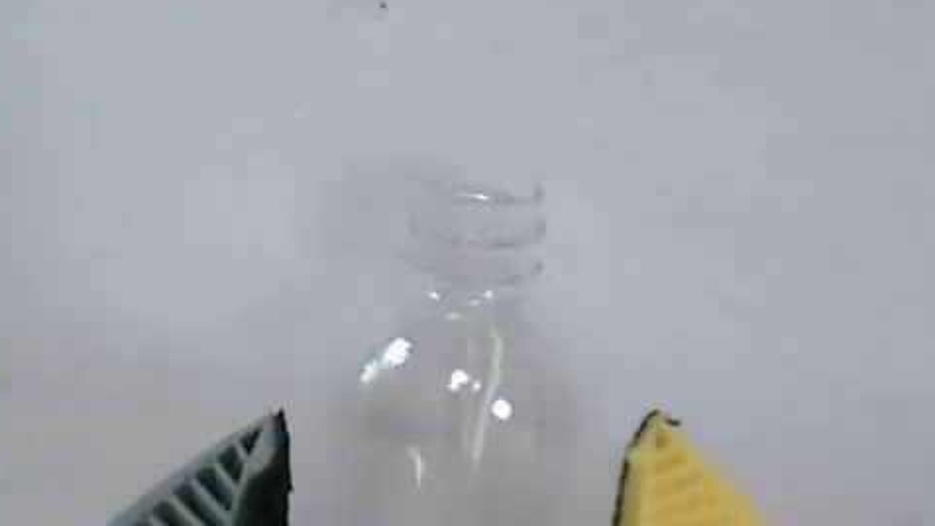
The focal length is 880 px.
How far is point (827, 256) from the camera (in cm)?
14.2
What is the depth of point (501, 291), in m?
0.155
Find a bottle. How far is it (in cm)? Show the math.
Pixel: (446, 473)
Endpoints: (346, 473), (548, 487)
Size in the image = √((548 - 346)² + (487 - 473)²) = 202 px
Physical size ≈ 3.9 cm
Distance = focal length × physical size / size in the image = 880 × 3.9 / 202 = 17.0 cm
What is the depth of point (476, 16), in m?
0.138
